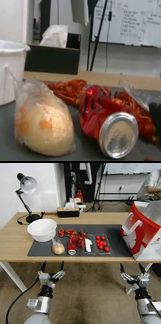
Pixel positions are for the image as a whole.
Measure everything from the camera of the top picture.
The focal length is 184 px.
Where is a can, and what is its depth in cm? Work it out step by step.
Location: (109, 128)
Endpoints: (101, 126), (135, 143)
Apparent span = sqrt((135 - 101)^2 + (143 - 126)^2) = 38 px
Real span: about 5.0 cm
Distance from the camera = focal length * real span / apparent span = 184 * 5.0 / 38 = 24.2 cm
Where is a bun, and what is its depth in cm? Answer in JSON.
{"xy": [45, 124], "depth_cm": 22.6}
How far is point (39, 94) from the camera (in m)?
0.25
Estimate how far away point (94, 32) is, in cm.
257.4
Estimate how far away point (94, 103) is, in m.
0.32
